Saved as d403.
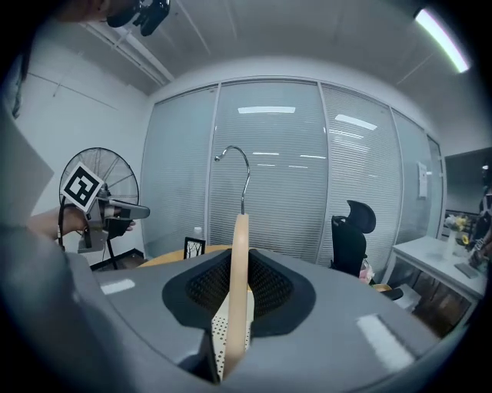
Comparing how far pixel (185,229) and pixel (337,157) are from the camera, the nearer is pixel (337,157).
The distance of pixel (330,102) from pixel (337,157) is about 0.59 meters.
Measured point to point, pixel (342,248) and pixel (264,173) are 0.78 meters apart.
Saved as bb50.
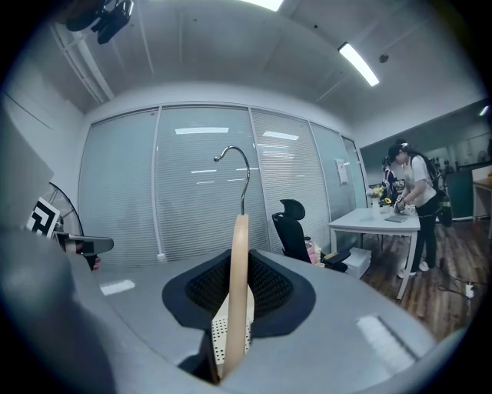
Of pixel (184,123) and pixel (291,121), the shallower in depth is pixel (184,123).
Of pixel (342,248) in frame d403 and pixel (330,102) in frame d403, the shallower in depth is pixel (342,248) in frame d403.
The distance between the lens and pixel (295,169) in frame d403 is 0.89 meters.
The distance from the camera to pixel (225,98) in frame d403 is 1.00 meters.
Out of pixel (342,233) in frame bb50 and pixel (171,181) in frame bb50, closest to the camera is pixel (171,181) in frame bb50.
